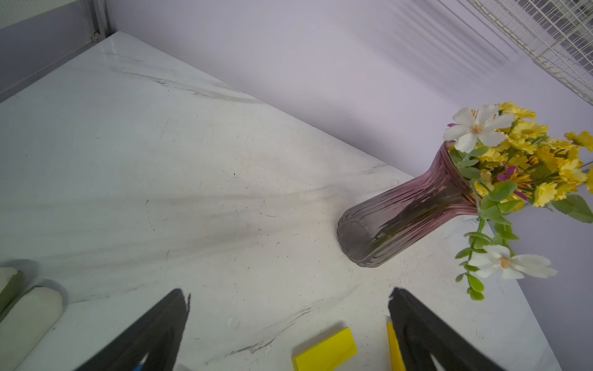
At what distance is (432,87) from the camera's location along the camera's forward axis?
46.6 centimetres

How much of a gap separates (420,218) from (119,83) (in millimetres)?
519

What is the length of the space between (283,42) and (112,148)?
353 mm

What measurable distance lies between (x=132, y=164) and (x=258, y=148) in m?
0.208

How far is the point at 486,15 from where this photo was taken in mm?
362

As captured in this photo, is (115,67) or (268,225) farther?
(115,67)

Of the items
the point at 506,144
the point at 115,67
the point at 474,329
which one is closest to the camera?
the point at 506,144

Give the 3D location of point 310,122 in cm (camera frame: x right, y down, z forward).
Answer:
(5.0, -14.9, 55.3)

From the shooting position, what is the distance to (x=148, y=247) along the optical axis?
256 millimetres

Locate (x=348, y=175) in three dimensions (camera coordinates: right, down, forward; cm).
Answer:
(14.0, -1.8, 51.0)

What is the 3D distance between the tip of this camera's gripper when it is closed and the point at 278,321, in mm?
219

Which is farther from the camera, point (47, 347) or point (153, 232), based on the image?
point (153, 232)

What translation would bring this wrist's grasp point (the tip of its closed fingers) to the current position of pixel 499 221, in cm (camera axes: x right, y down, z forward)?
(17.8, -1.9, 8.3)

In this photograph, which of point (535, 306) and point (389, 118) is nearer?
point (389, 118)

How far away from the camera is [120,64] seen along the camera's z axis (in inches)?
14.94

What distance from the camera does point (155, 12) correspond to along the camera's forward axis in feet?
1.348

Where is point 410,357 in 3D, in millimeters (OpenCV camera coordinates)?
(47, 64, 82)

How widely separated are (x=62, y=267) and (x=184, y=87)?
0.335m

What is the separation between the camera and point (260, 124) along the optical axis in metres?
0.462

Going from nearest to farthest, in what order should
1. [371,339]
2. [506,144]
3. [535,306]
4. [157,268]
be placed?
[506,144] < [157,268] < [371,339] < [535,306]

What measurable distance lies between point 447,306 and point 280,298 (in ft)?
1.222

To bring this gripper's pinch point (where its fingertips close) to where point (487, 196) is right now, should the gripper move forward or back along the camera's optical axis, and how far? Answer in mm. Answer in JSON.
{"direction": "forward", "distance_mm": 98}

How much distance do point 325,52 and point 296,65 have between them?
6.3 cm

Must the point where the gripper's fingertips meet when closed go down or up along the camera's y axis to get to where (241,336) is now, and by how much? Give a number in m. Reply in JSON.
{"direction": "down", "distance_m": 0.122}

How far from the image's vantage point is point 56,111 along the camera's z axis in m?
0.291

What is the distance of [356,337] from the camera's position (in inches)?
12.18

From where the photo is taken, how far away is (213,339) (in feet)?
0.780
